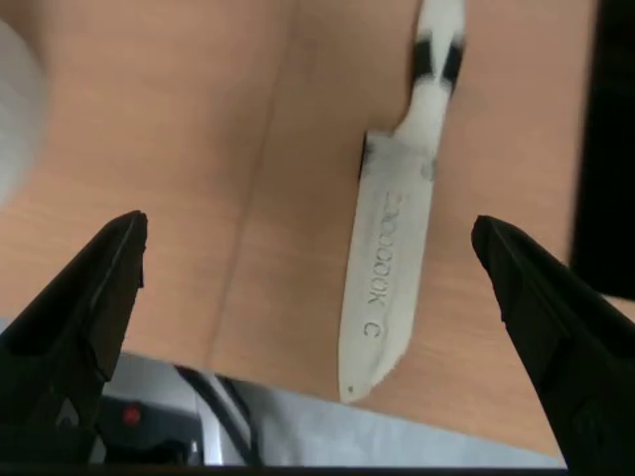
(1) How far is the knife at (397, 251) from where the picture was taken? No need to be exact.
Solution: 272mm
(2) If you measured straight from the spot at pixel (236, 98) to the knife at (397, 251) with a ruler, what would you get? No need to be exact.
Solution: 152mm
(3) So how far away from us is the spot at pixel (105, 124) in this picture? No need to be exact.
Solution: 288mm
